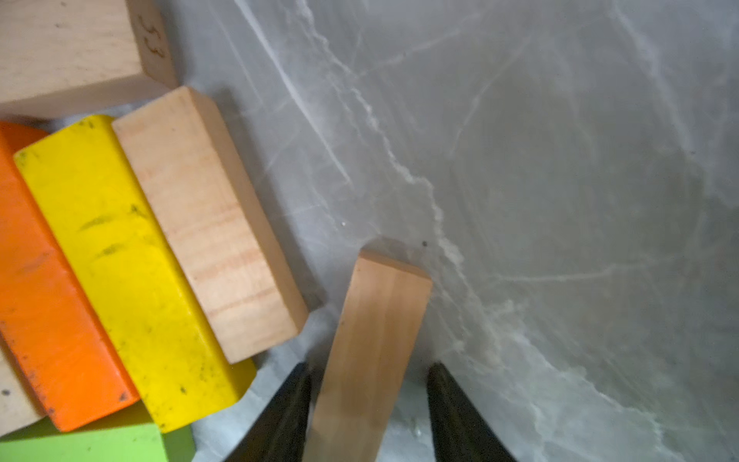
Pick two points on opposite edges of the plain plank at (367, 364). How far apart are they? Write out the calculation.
Actual size ≈ 2.4 cm
Edge pixels: (330, 354), (403, 375)
Size in pixels = √((403 - 330)² + (375 - 354)²) = 76 px
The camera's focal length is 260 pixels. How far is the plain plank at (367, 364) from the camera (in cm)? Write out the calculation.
Depth = focal length × actual size / size in pixels = 260 × 2.4 / 76 = 8.2 cm
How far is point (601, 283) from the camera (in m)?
0.094
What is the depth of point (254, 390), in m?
0.099
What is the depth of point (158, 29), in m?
0.082
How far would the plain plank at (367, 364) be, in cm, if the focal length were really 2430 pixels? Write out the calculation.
Depth = focal length × actual size / size in pixels = 2430 × 2.4 / 76 = 76.7 cm
